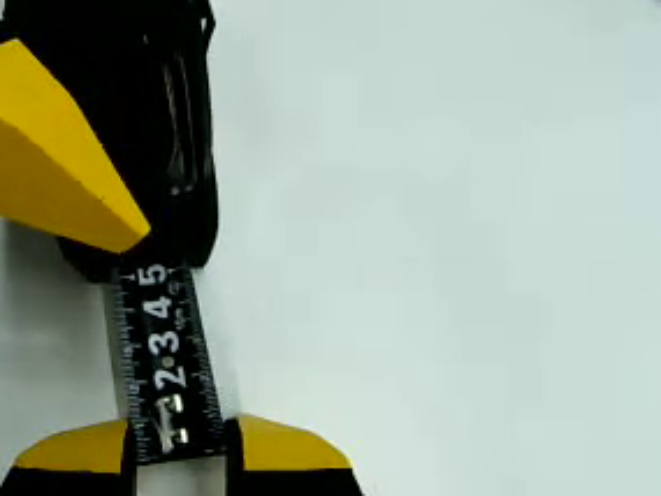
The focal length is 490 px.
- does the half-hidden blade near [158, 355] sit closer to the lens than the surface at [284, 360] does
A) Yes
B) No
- A) Yes
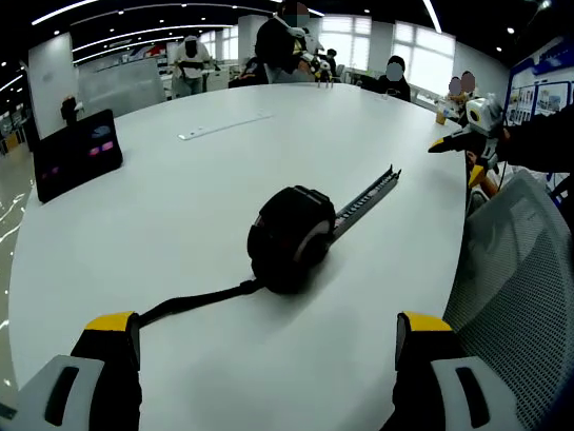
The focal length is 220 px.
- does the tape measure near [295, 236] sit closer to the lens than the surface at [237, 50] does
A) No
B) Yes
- B) Yes
